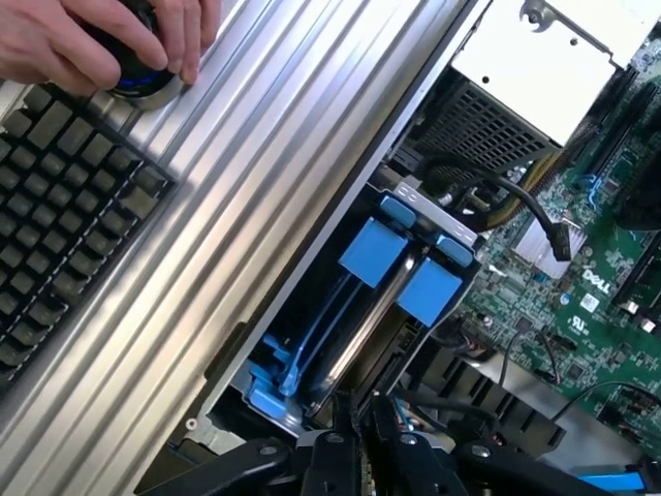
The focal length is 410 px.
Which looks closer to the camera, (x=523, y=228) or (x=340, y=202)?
(x=340, y=202)

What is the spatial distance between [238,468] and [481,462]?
2.27 inches

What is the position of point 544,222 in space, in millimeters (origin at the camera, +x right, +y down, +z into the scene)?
(126, -18, 237)

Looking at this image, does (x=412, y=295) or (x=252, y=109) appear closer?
(x=412, y=295)

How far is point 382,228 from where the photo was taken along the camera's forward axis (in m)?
0.18

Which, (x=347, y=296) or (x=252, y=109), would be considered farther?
(x=252, y=109)

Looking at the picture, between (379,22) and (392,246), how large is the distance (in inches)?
9.83

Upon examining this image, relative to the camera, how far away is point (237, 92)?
33.8 cm

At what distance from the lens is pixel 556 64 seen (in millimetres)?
177

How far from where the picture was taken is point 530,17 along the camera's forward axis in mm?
177

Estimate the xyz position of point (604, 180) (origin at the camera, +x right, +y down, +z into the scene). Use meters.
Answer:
(0.226, -0.060, 0.331)

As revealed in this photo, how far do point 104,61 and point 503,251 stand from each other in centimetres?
31.3

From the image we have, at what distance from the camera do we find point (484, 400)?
0.25m

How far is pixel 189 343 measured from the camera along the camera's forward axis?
0.34 meters

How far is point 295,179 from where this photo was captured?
341 millimetres

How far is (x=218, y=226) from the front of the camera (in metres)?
0.34

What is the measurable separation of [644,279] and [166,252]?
387 mm

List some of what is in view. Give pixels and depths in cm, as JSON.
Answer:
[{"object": "keyboard", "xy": [61, 195], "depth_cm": 29.6}, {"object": "table", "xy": [278, 154], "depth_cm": 34.0}]
